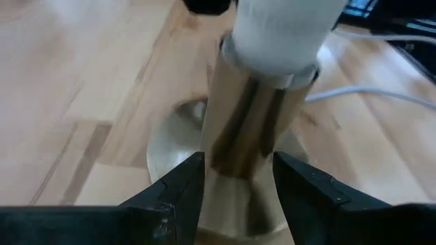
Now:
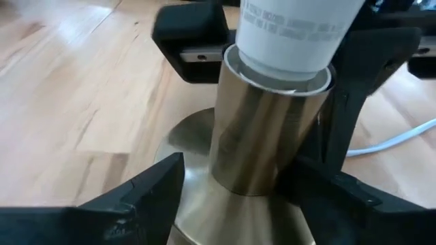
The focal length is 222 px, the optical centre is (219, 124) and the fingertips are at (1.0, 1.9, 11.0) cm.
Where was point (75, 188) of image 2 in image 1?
[58, 152]
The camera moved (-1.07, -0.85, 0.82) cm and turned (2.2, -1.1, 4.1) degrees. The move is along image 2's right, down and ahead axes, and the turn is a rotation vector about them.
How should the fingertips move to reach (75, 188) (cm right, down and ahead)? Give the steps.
Same point in image 1: (58, 152)
Lens distortion: small, but the shift is too small to rely on once the turn is undone
Depth: about 12.2 cm
Right of the camera: about -8.1 cm
Down from the camera: about 3.6 cm
From the fingertips = (right, down, depth) - fingertips = (-8.1, 3.6, 12.2) - (1.0, 1.9, 11.0) = (-9.1, 1.7, 1.2) cm
Between the fingers? no
